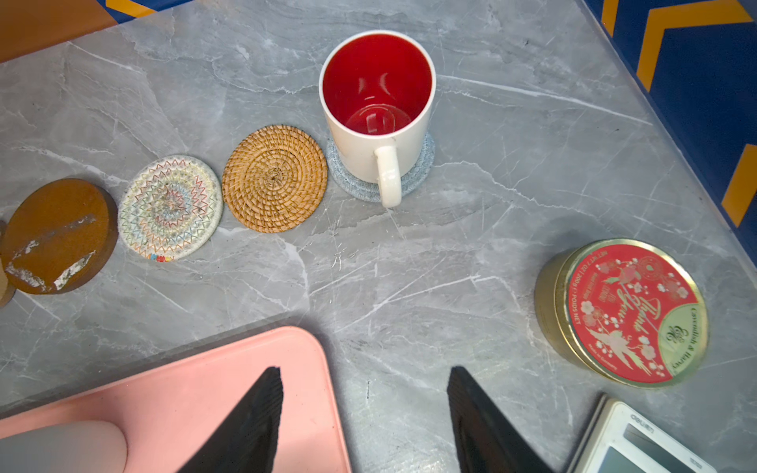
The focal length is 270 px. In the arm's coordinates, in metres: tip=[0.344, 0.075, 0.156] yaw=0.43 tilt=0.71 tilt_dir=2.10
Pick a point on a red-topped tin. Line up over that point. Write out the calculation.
Red-topped tin: pixel (627, 314)
Where the gripper would land: (380, 332)
Error right in the picture: about 0.179 m
Error up in the picture: about 0.016 m
Picture right, in the arm's axes = (cos(yaw), sin(yaw)) = (cos(0.43), sin(0.43)) = (0.909, 0.417)
Picture up, in the arm's axes = (-sin(yaw), cos(yaw)) = (-0.417, 0.909)
Move = error right * picture right + error up * picture up = 0.179 * (0.909, 0.417) + 0.016 * (-0.417, 0.909) = (0.156, 0.089) m
New position = tip + move = (0.344, 0.075) + (0.156, 0.089) = (0.500, 0.164) m
Distance to move = sqrt(0.156^2 + 0.089^2) = 0.180 m
Lined up before the move (within 0.02 m)? 0.180 >= 0.02, so no
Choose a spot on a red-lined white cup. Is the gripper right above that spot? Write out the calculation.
Red-lined white cup: pixel (377, 107)
Where the gripper would land: (380, 332)
Error right in the picture: about -0.001 m
Error up in the picture: about 0.193 m
Picture right, in the arm's axes = (cos(yaw), sin(yaw)) = (cos(0.43), sin(0.43)) = (0.909, 0.417)
Picture up, in the arm's axes = (-sin(yaw), cos(yaw)) = (-0.417, 0.909)
Move = error right * picture right + error up * picture up = -0.001 * (0.909, 0.417) + 0.193 * (-0.417, 0.909) = (-0.081, 0.175) m
New position = tip + move = (0.344, 0.075) + (-0.081, 0.175) = (0.263, 0.250) m
Distance to move = sqrt((-0.081)^2 + 0.175^2) = 0.193 m
Lined up (within 0.02 m)? 0.193 >= 0.02, so no
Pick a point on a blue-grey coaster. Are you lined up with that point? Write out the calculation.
Blue-grey coaster: pixel (418, 172)
Where the gripper would land: (380, 332)
Error right in the picture: about 0.038 m
Error up in the picture: about 0.138 m
Picture right, in the arm's axes = (cos(yaw), sin(yaw)) = (cos(0.43), sin(0.43)) = (0.909, 0.417)
Picture up, in the arm's axes = (-sin(yaw), cos(yaw)) = (-0.417, 0.909)
Move = error right * picture right + error up * picture up = 0.038 * (0.909, 0.417) + 0.138 * (-0.417, 0.909) = (-0.023, 0.141) m
New position = tip + move = (0.344, 0.075) + (-0.023, 0.141) = (0.321, 0.216) m
Distance to move = sqrt((-0.023)^2 + 0.141^2) = 0.143 m
Lined up (within 0.02 m)? 0.143 >= 0.02, so no
